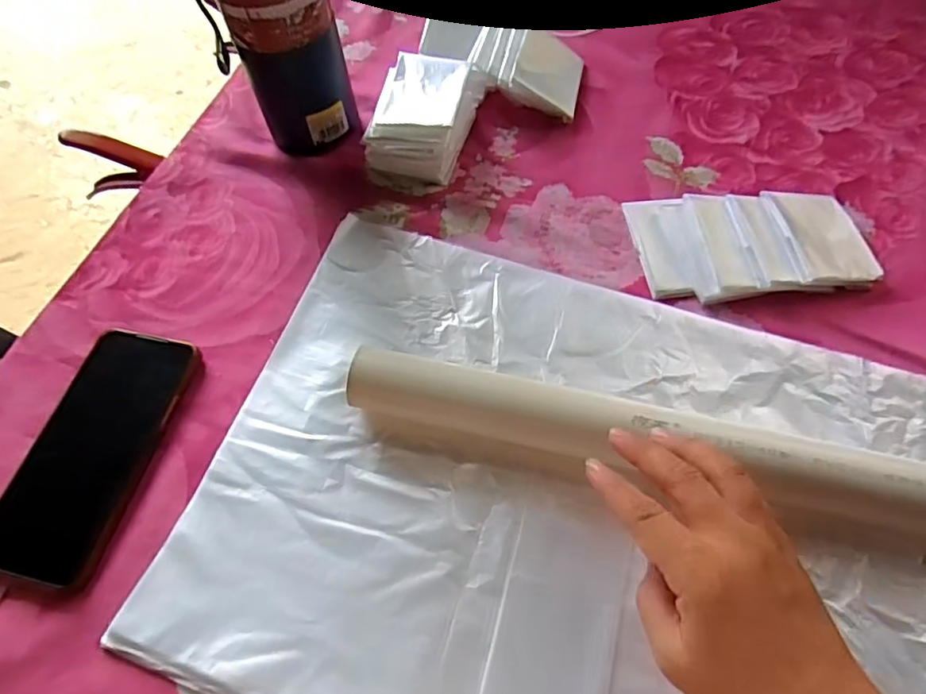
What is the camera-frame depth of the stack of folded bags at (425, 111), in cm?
48.2
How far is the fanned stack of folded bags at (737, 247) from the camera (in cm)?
42.5
